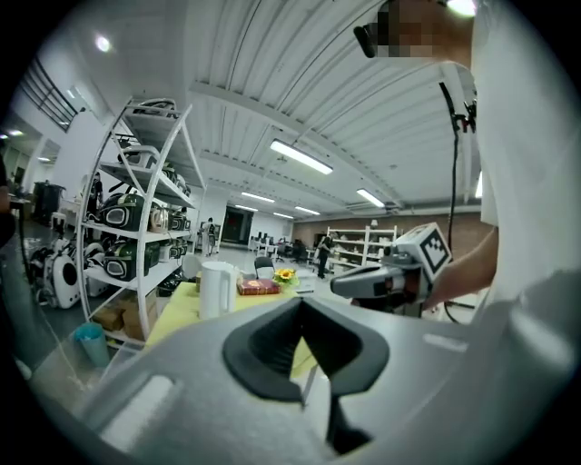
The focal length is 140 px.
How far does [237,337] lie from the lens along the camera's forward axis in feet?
0.177

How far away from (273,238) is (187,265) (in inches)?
167.84

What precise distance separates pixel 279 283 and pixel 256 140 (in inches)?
102.83

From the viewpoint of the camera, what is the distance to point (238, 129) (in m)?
2.019

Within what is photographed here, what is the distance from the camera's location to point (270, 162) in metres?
3.086

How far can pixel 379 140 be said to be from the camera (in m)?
1.761

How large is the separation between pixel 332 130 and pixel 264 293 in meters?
2.340

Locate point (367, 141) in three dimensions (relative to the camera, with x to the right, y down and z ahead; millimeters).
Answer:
(1164, -1464, 1857)

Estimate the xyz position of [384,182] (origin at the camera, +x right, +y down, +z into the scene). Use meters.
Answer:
(2.155, -1.186, 2.899)

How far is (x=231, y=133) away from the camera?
2.114 m

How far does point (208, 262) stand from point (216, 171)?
14.590ft

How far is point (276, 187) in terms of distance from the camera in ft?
15.153

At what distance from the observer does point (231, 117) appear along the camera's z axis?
1.734 m

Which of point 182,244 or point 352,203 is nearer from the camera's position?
point 182,244

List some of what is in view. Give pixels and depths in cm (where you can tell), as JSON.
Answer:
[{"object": "white shelf rack", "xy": [137, 228]}, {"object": "kettle", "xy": [216, 290], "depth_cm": 46.7}]

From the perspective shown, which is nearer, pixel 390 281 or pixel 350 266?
pixel 390 281

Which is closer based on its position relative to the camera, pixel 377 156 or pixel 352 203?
pixel 377 156

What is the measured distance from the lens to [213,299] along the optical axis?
461 mm
